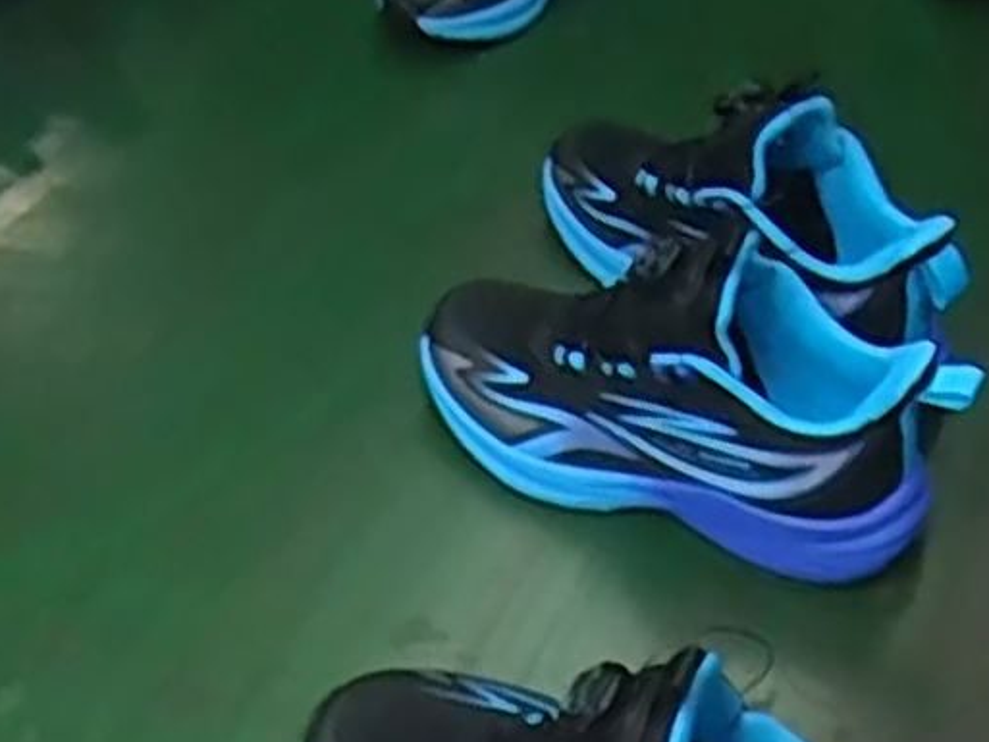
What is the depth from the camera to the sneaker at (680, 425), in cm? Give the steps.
Edge pixels: (420, 333), (929, 491)
Actual size parallel to the image plane ≈ 22.9 cm
Size in the image = √((929 - 420)² + (491 - 333)²) = 533 px
Focal length ≈ 1400 px
Distance from the camera = focal length × actual size / size in the image = 1400 × 22.9 / 533 = 60.2 cm
